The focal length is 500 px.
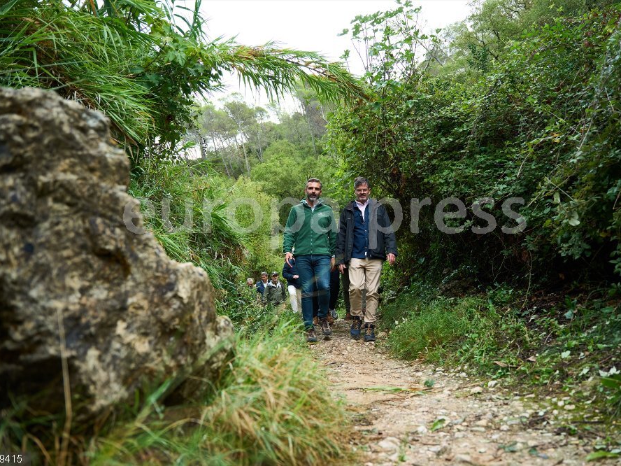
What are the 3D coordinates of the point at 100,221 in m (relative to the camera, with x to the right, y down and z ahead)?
(-0.88, -0.05, 2.11)

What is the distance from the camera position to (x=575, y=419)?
9.77 ft

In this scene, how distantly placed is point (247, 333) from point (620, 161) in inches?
143

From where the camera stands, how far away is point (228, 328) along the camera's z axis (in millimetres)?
2792

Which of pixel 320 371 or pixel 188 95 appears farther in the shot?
pixel 188 95

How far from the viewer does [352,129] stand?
285 inches

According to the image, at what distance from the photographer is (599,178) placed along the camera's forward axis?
4.16 meters

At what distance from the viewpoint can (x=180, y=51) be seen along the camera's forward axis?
15.9 ft

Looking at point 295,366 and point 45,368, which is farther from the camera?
point 295,366

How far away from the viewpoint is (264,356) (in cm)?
292

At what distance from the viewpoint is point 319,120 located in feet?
148

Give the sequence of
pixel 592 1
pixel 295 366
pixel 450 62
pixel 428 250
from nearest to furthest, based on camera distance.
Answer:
pixel 295 366 → pixel 428 250 → pixel 592 1 → pixel 450 62

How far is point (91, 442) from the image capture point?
74.0 inches

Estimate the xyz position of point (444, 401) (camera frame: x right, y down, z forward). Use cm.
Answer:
(100, 126, 367)

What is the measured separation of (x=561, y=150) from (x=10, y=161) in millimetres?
4868

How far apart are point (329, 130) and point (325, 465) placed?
241 inches

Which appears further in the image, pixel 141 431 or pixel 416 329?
pixel 416 329

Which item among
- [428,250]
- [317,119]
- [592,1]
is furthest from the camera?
[317,119]

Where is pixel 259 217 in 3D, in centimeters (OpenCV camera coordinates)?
(-81, -24, 796)

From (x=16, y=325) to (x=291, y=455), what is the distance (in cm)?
130

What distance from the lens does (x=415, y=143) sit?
6.69 metres

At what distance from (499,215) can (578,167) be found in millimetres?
1685

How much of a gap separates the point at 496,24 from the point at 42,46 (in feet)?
91.0
